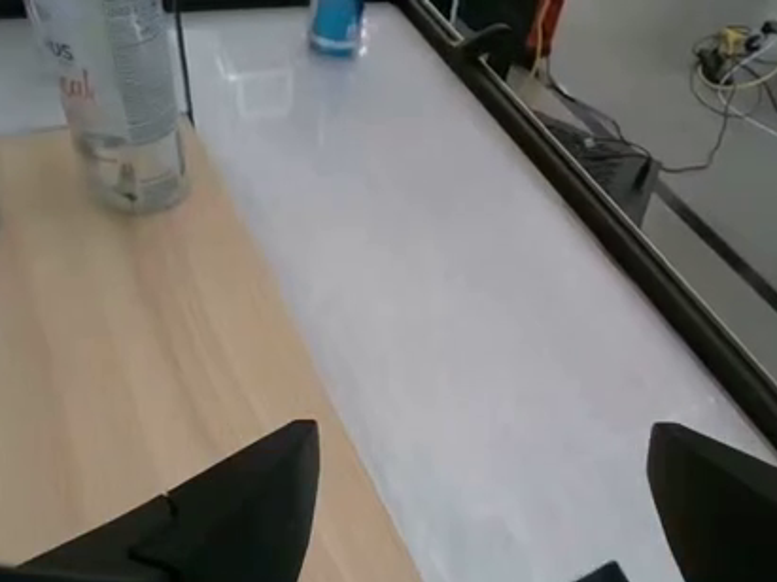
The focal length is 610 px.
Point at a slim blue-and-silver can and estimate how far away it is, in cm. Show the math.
Pixel: (337, 34)
Opposite edges: (310, 28), (362, 28)
Size in the image = 362 - 310 = 52 px
Actual size ~ 4.9 cm
Depth = focal length * actual size / size in the image = 610 * 4.9 / 52 = 57.5 cm
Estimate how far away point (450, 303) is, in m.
0.439
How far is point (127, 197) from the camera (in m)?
0.355
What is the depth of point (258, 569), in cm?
7.8
